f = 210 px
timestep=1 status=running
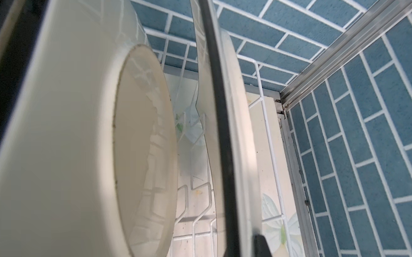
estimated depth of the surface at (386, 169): 11.3 inches.
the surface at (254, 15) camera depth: 12.7 inches.
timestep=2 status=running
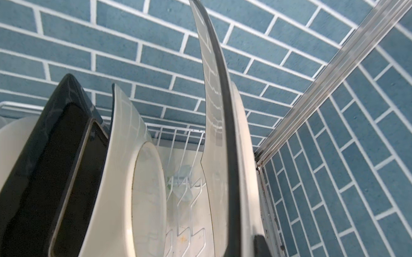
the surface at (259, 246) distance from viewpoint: 2.9 inches.
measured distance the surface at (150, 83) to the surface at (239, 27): 7.7 inches.
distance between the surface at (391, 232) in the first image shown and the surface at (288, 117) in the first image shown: 12.1 inches.
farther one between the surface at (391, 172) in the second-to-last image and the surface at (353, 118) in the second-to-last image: The surface at (353, 118) in the second-to-last image.
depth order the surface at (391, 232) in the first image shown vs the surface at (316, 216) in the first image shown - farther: The surface at (316, 216) in the first image shown.
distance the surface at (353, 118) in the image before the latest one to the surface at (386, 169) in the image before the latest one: 4.0 inches.
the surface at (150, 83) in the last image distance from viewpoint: 16.6 inches.
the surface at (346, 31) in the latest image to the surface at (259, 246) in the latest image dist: 17.1 inches.
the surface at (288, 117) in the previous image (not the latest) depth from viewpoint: 20.5 inches.
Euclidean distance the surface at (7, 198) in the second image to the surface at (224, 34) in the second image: 12.4 inches.
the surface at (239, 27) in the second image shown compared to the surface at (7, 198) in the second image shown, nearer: The surface at (7, 198) in the second image shown.
